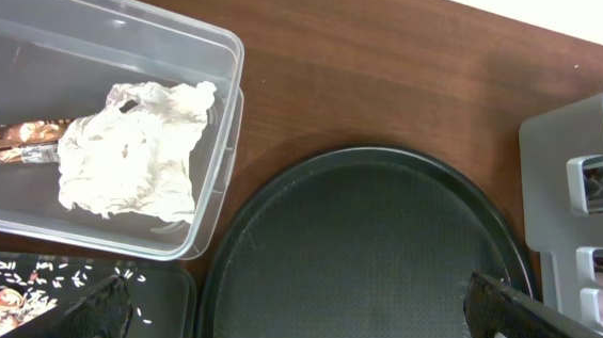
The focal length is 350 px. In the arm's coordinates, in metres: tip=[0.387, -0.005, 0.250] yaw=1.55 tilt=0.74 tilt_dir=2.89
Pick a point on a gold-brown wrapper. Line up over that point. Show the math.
Gold-brown wrapper: at (14, 143)
Going straight down, the gripper lands at: (246, 271)
Gap right in the picture ≈ -0.204 m
Gap up in the picture ≈ 0.106 m
Picture right, in the arm's axes = (cos(yaw), sin(yaw)) = (cos(1.55), sin(1.55)) = (0.021, 1.000)
Picture up, in the arm's axes = (-sin(yaw), cos(yaw)) = (-1.000, 0.021)
Move = gap right * picture right + gap up * picture up = -0.204 * (0.021, 1.000) + 0.106 * (-1.000, 0.021) = (-0.110, -0.202) m
Goal = tip + move = (0.387, -0.005) + (-0.110, -0.202) = (0.277, -0.207) m
Distance to move = sqrt((-0.110)^2 + (-0.202)^2) = 0.230 m
Lined up before moving (within 0.02 m)? 0.230 >= 0.02, so no
